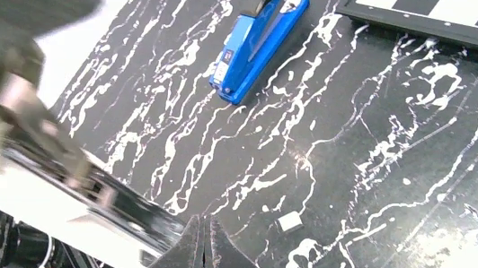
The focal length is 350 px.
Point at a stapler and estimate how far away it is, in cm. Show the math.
Position in the image: (261, 30)
Opposite edges: (236, 22), (279, 46)
Apparent span = sqrt((279 - 236)**2 + (46 - 22)**2) = 49 px
True span ~ 5.7 cm
Distance = focal length * true span / apparent span = 350 * 5.7 / 49 = 40.7 cm
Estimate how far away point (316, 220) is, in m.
0.317
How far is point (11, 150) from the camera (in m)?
0.105
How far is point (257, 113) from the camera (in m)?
0.391
